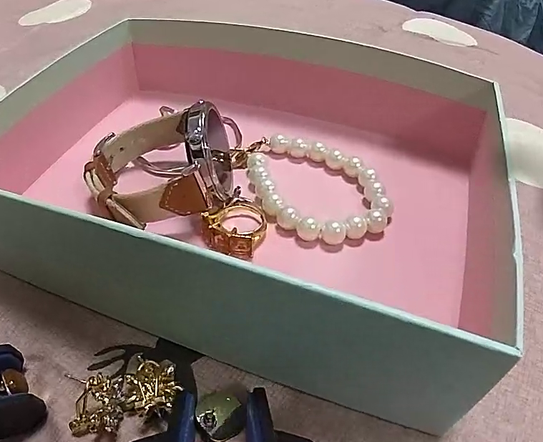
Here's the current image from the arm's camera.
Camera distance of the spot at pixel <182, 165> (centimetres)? 19.7 cm
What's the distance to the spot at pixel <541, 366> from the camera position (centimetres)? 12.8 cm
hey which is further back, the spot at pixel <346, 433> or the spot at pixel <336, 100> the spot at pixel <336, 100>
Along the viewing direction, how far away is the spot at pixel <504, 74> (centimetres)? 29.4 cm
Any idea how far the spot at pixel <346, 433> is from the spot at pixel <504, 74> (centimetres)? 29.9 cm
